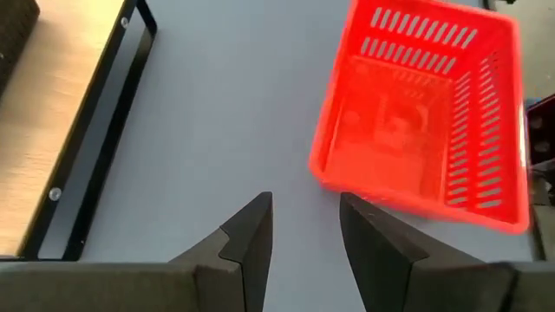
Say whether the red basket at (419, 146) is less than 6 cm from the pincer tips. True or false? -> false
